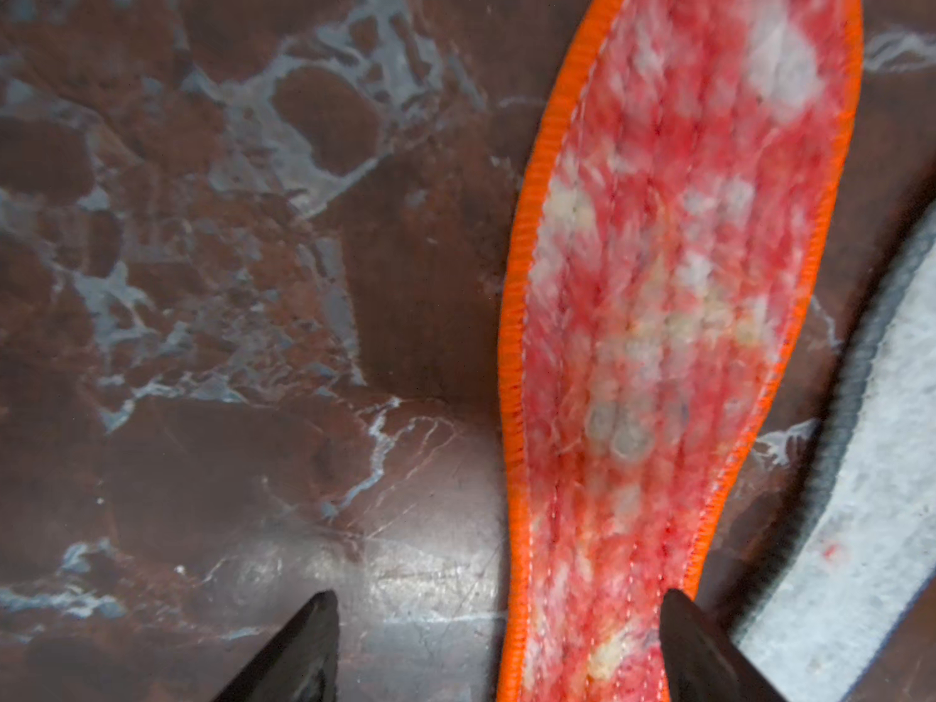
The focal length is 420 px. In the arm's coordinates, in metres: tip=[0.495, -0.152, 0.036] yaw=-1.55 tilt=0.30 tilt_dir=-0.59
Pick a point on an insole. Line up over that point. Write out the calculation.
Insole: at (682, 176)
Spot straight below the gripper: (490, 557)
Error right in the image ≈ 0.041 m
Error up in the image ≈ 0.089 m
Image right, in the arm's axes = (cos(yaw), sin(yaw)) = (cos(-1.55), sin(-1.55)) = (0.021, -1.000)
Image up, in the arm's axes = (-sin(yaw), cos(yaw)) = (1.000, 0.021)
Move = error right · image right + error up · image up = 0.041 · (0.021, -1.000) + 0.089 · (1.000, 0.021) = (0.090, -0.039) m
Goal = tip + move = (0.495, -0.152) + (0.090, -0.039) = (0.585, -0.191) m
Length of the move = √(0.090² + (-0.039)²) = 0.098 m
Lined up to begin with (within 0.02 m)? 0.098 ≥ 0.02, so no
